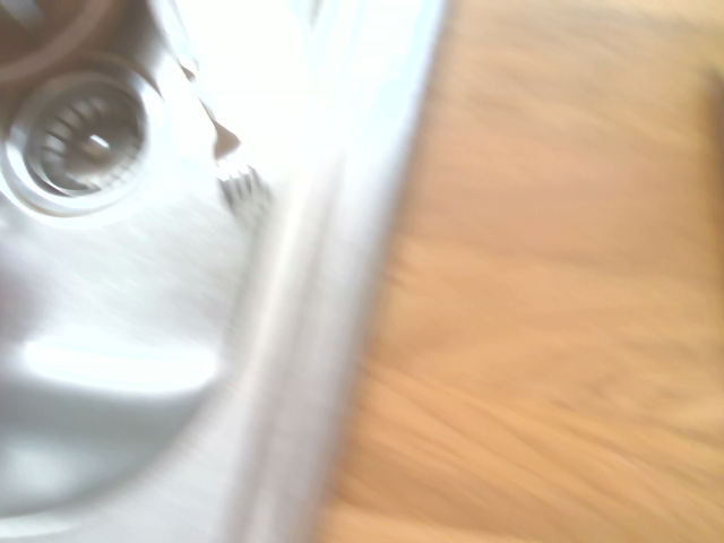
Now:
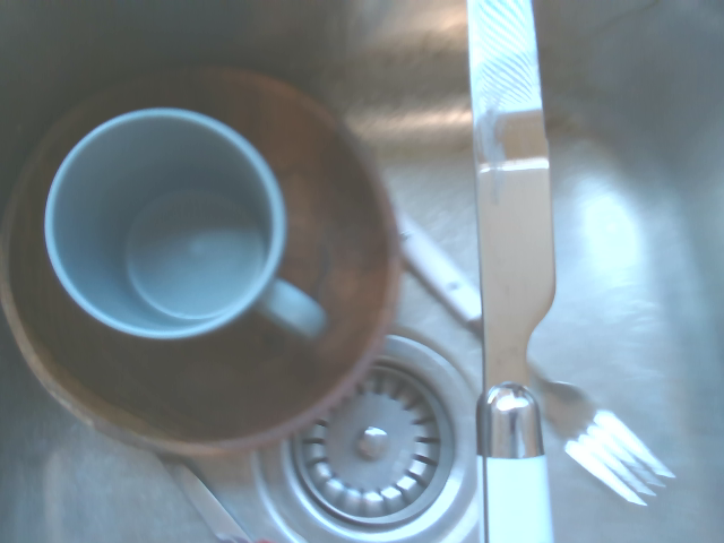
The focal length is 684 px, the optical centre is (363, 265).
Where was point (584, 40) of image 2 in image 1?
out of view
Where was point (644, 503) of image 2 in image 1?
[237, 199]
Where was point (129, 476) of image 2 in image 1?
out of view
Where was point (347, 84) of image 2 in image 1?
out of view
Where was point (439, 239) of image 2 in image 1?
out of view
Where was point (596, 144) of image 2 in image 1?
out of view
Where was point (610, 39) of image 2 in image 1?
out of view
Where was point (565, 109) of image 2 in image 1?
out of view
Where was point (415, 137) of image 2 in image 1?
out of view
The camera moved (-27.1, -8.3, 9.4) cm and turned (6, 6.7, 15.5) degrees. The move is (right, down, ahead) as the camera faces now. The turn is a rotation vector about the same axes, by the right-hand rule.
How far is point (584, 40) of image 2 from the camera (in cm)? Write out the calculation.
Match in image 1: out of view, so can't triangulate
Depth ≈ 33.0 cm
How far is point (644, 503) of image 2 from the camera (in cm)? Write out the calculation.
Match in image 1: (237, 199)
Lens distortion: small
Without the rotation = (237, 199) rotated by (-6, -6.7, -15.5) degrees = (149, 317)
Disparity in x = 149 − 644 = -495 px
Pixels from centre = 149 − 363 = -214 px
Depth = (focal length × move right − pixels from centre × move ahead) ÷ disparity = (684 × (-27.1) − (-214) × 9.4) ÷ (-495) = (-18536.4 − (-2011.6)) ÷ (-495) = -16524.8 ÷ (-495) = 33.4 cm
